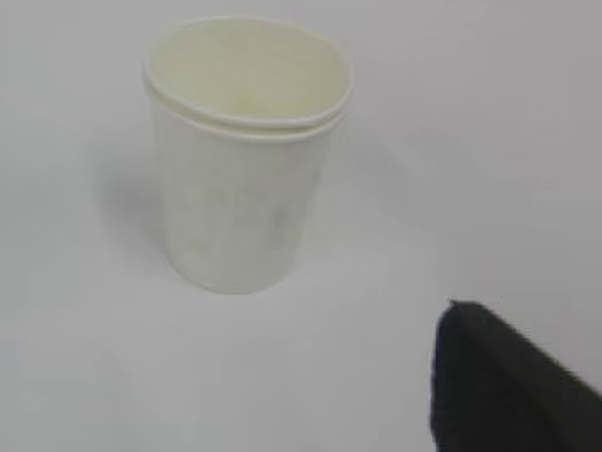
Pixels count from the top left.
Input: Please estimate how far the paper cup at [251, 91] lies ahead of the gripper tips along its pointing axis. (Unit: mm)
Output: around 223 millimetres
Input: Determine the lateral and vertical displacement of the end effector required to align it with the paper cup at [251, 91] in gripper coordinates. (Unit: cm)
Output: 1.9 centimetres right, 3.1 centimetres down
